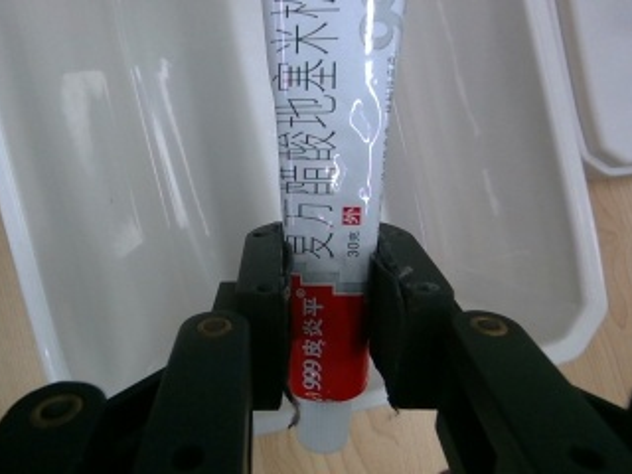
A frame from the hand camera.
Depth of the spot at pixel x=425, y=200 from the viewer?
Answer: 26.2 cm.
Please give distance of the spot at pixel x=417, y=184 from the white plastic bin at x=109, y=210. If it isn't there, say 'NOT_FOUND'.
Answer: 18.0 cm.
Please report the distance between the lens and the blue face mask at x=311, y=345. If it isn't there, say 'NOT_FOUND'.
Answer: NOT_FOUND
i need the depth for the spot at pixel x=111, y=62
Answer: 24.5 cm.
